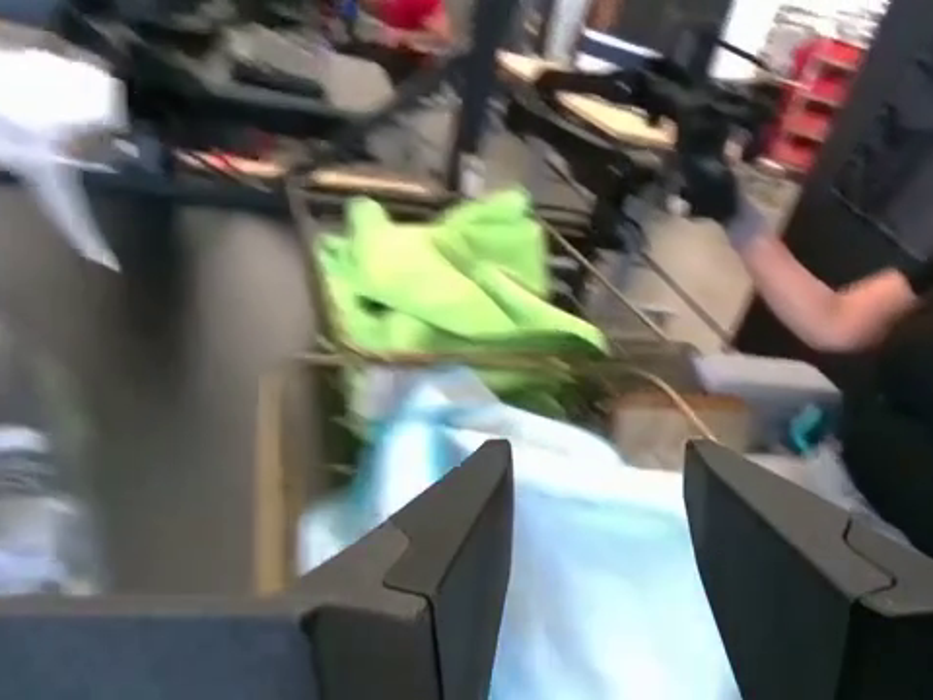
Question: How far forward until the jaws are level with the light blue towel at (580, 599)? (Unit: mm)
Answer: Approximately 84 mm

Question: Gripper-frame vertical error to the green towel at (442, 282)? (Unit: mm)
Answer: 43 mm down

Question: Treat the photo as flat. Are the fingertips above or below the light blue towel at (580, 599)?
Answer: Above

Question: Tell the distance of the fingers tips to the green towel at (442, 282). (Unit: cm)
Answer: Approximately 33.2 cm

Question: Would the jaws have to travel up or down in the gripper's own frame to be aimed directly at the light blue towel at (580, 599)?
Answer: Down

